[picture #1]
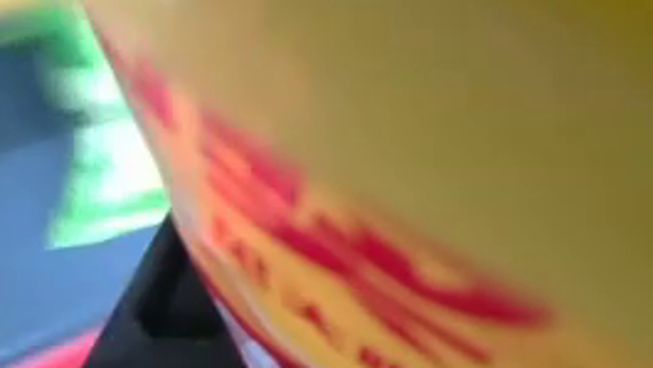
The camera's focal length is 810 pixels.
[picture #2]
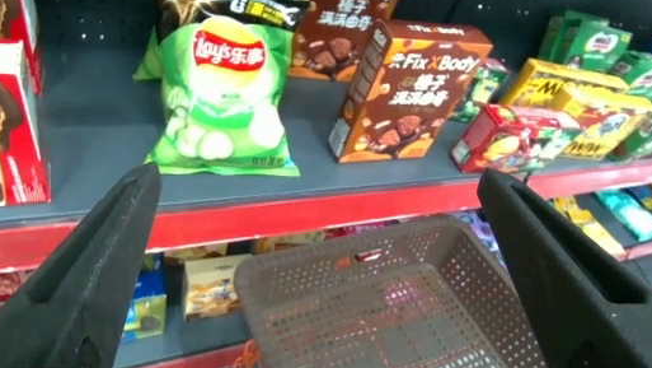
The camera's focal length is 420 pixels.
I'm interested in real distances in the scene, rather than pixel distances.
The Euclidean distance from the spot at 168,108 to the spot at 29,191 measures 15.1cm.
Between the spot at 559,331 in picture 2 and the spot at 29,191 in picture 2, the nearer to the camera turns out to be the spot at 559,331 in picture 2.
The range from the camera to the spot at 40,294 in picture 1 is 42.4cm.
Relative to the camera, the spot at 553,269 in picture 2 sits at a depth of 10.0cm.
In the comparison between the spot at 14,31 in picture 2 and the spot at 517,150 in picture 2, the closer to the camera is the spot at 14,31 in picture 2.
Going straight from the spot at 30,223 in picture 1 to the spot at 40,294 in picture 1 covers 4.6cm.
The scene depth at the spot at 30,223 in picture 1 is 45.1cm.
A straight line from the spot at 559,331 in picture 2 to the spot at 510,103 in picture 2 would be 67.0cm long.
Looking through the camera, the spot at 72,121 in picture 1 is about 49.9cm away.
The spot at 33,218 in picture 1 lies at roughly 45.3cm from the camera.
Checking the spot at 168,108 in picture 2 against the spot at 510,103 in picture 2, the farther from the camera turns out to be the spot at 510,103 in picture 2.
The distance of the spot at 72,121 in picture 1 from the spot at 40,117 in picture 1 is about 1.9cm.
